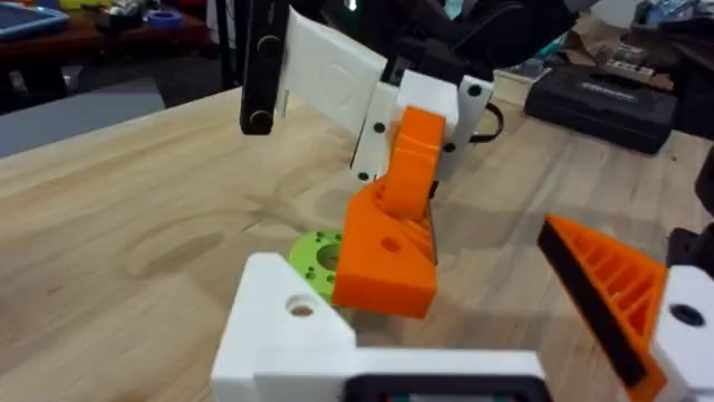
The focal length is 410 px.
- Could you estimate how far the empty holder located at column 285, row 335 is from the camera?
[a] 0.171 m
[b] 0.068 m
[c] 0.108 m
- c
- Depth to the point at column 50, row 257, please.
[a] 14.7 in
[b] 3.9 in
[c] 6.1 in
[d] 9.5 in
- a
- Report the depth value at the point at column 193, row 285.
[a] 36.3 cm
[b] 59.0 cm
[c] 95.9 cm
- a
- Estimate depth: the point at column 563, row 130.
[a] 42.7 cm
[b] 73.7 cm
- b
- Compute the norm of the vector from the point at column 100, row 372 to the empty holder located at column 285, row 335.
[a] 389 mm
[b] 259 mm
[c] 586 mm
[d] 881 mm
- b
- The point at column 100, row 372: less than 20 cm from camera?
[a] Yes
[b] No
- b
